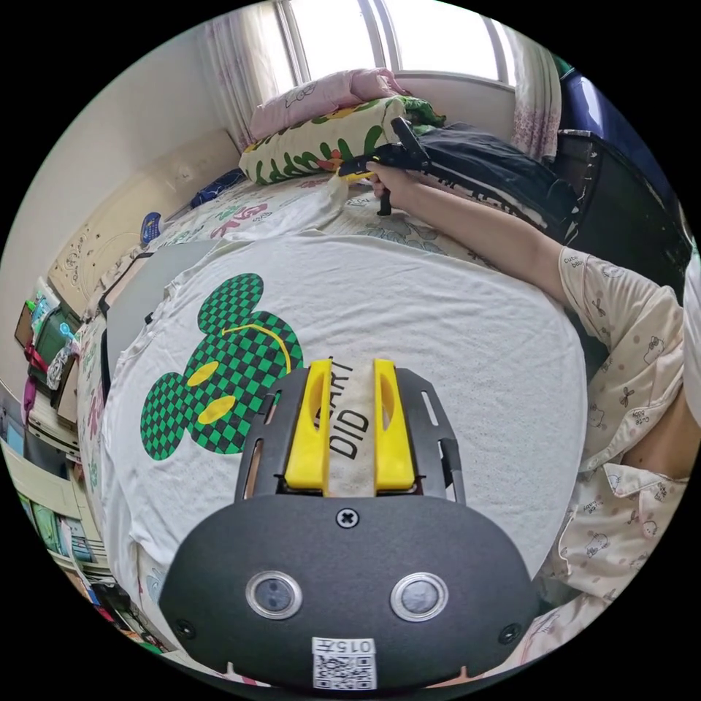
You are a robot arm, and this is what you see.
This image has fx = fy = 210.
Seen from the camera, the spot at x=424, y=204 lies at a depth of 35.0cm.
Seen from the camera, the spot at x=515, y=473 lies at a depth of 15.5cm.
Seen from the camera, the spot at x=190, y=353 lies at a depth of 29.1cm.
Seen from the camera, the spot at x=456, y=331 lies at a depth of 24.3cm.
